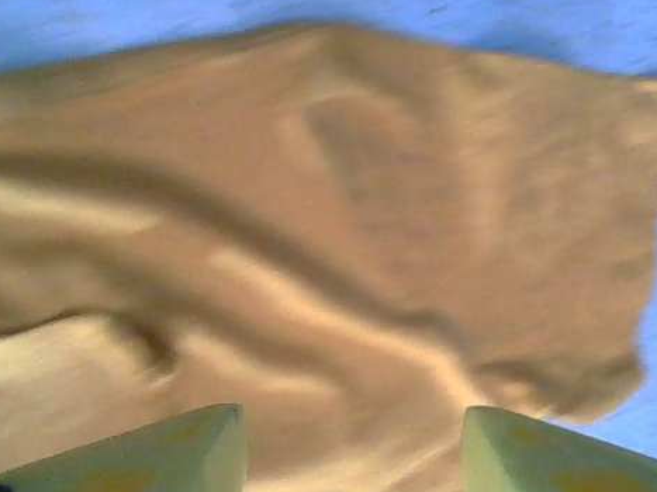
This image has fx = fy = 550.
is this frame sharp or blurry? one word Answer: blurry
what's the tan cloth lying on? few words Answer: a blue surface
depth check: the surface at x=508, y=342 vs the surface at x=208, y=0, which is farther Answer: Between the surface at x=508, y=342 and the surface at x=208, y=0, the greater distance from the camera belongs to the surface at x=508, y=342.
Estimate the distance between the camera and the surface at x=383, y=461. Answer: The distance between the lens and the surface at x=383, y=461 is 23.5 centimeters.
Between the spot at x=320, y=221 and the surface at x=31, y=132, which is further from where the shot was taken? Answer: Of the surface at x=31, y=132 and the spot at x=320, y=221, the one farther from the camera is the spot at x=320, y=221.
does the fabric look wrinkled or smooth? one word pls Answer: wrinkled
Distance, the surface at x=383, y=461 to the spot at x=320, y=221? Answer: Measured in 3D, the distance from the surface at x=383, y=461 to the spot at x=320, y=221 is 10.9 centimeters.
